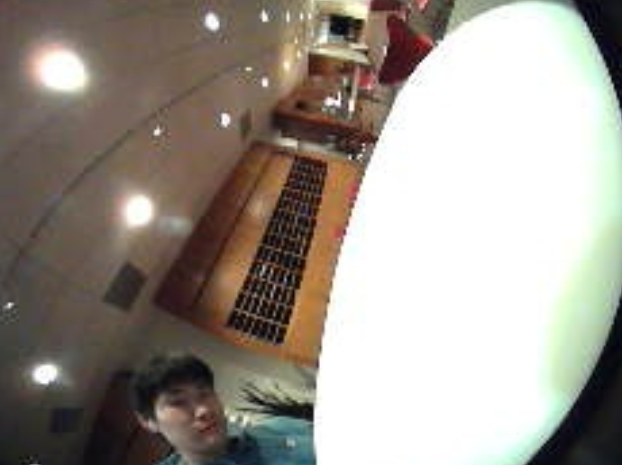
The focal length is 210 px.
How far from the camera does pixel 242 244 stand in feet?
11.726

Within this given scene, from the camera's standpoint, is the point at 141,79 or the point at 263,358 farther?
the point at 263,358

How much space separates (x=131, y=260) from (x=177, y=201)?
3.722ft

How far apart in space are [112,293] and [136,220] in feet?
3.431

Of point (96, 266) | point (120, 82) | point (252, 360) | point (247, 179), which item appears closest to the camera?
point (120, 82)

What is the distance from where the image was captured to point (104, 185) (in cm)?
143.1

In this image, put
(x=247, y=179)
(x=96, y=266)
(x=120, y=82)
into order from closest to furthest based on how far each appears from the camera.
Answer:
1. (x=120, y=82)
2. (x=96, y=266)
3. (x=247, y=179)

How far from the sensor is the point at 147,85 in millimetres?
1443

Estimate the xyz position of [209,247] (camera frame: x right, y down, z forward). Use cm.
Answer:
(-176.6, 30.1, 343.4)

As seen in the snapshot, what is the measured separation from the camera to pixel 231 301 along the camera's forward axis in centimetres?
309.4

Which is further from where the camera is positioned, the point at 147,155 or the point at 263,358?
the point at 263,358

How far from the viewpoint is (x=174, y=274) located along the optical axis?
3.106 m

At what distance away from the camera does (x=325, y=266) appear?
3.582 meters

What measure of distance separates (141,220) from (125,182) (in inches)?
24.11

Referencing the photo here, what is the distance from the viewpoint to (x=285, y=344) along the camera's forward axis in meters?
2.928

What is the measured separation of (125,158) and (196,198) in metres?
1.651

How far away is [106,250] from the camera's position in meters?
1.698

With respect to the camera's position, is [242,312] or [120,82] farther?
[242,312]

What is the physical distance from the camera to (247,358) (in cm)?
288.4

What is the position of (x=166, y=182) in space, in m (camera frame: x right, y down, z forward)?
(-1.972, -0.653, 2.384)

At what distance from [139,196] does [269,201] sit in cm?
244.5

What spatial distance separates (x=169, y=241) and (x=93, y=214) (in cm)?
150.8

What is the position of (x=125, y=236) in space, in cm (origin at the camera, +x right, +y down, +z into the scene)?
(-222.6, 12.9, 194.5)
